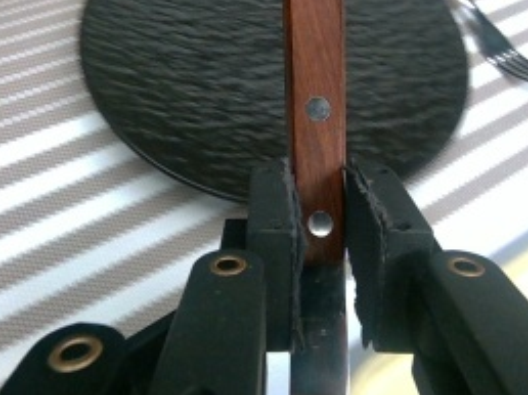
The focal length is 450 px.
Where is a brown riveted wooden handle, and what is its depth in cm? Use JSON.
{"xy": [308, 35], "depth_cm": 9.7}
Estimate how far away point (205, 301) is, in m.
0.063
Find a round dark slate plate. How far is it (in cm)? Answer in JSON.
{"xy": [183, 25], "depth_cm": 24.5}
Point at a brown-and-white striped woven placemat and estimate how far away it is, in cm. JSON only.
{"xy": [23, 234], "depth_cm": 19.2}
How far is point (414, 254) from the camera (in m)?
0.075
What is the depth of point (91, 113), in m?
0.225
